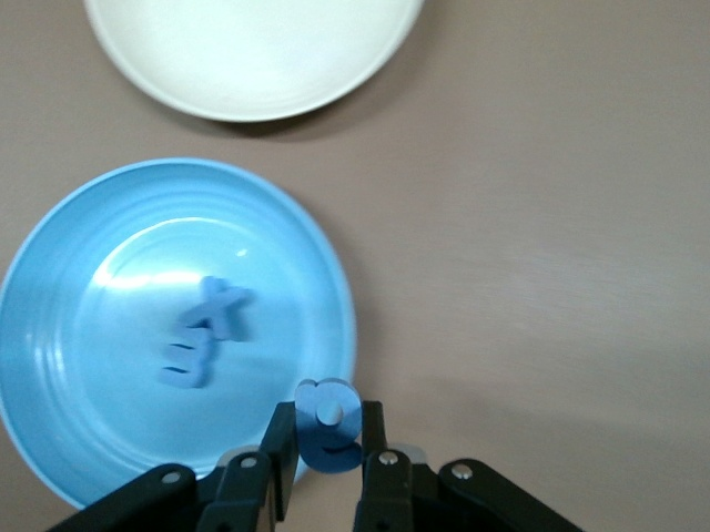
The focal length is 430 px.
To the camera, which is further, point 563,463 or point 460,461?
point 563,463

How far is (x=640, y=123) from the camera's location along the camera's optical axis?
252mm

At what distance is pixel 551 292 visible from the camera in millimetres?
247

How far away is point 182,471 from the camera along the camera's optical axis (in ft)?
0.36

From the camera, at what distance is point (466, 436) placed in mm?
243

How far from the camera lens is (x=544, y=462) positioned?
9.44 inches

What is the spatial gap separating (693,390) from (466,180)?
0.17 meters

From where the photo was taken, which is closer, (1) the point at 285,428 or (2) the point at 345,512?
(1) the point at 285,428

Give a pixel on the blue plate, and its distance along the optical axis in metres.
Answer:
(66,238), 0.249 metres

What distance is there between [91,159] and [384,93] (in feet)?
0.62

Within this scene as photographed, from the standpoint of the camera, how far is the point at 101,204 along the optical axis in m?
0.25

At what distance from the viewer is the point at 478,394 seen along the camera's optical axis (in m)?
0.24

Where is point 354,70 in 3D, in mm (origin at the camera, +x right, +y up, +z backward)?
(-2, 117, -254)

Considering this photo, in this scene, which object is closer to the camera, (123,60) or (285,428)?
(285,428)

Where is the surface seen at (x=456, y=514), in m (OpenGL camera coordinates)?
(0.024, -0.060, -0.103)

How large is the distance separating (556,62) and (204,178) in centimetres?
21.9

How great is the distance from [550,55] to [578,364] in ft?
0.60

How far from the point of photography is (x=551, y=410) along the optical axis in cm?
24.2
